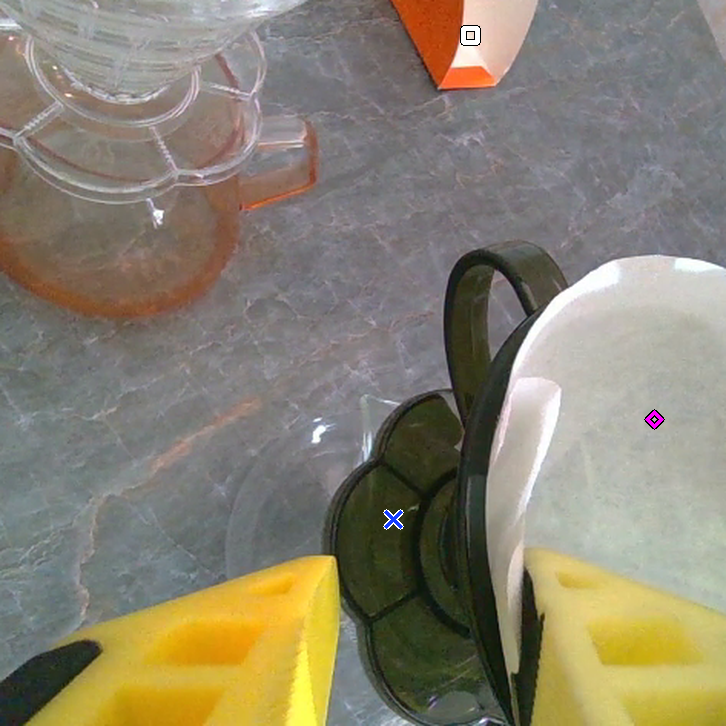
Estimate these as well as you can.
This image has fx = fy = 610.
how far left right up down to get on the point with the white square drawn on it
right by 3 cm; up by 9 cm

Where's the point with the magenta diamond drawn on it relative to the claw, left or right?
right

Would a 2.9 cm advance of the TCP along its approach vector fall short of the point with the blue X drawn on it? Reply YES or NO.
YES

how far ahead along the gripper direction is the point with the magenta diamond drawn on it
5 cm

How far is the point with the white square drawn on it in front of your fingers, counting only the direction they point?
36 cm

